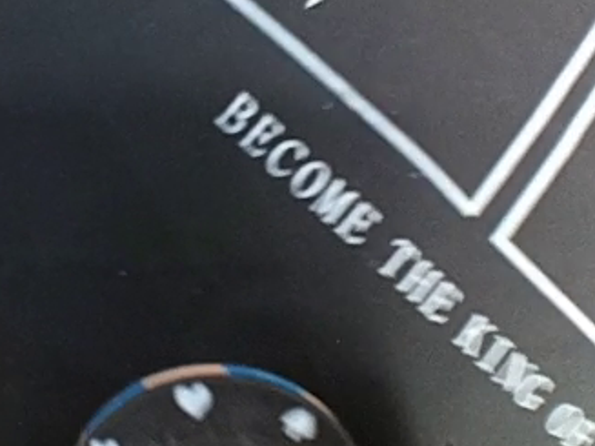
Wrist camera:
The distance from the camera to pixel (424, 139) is 11 cm.
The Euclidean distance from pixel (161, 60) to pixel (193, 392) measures 6 cm.
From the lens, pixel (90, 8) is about 11 cm away.
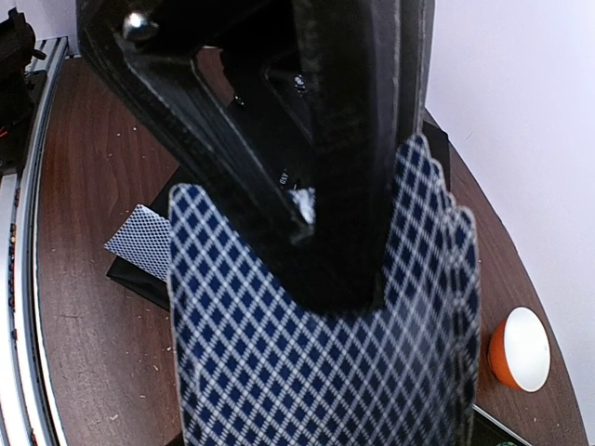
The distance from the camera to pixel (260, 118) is 9 cm.
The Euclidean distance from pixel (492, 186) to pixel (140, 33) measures 64 cm.
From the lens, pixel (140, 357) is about 23 cm away.
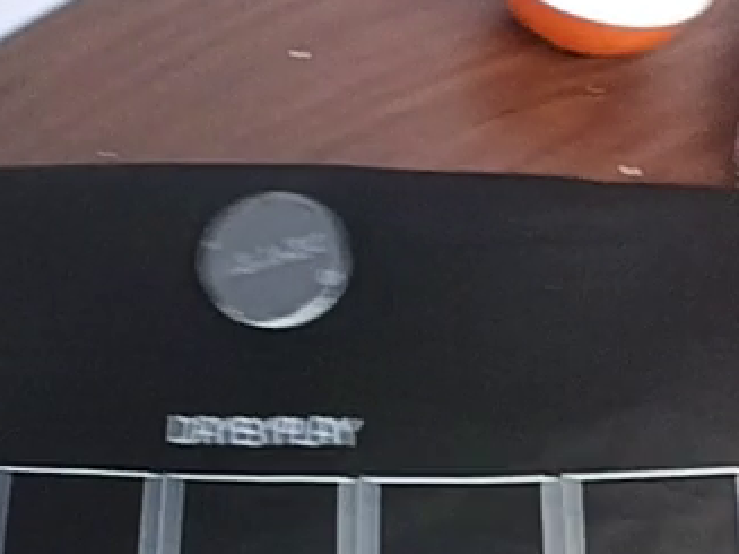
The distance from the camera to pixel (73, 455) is 29 cm.
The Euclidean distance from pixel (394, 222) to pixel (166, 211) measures 10 cm.
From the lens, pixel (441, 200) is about 33 cm away.
